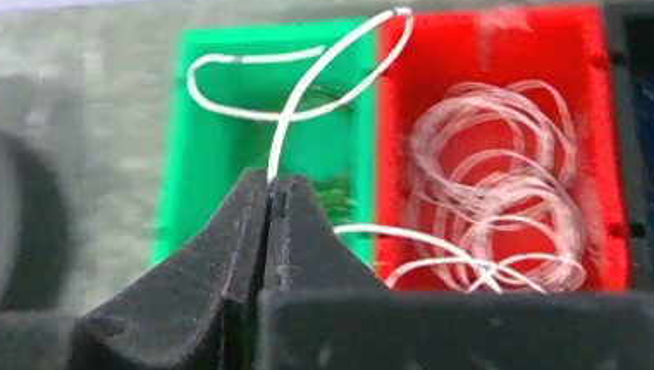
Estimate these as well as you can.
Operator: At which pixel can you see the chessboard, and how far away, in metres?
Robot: I can't see the chessboard here.
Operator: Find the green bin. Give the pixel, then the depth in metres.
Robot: (217,133), 0.472 meters
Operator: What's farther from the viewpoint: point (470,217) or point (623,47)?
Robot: Point (470,217)
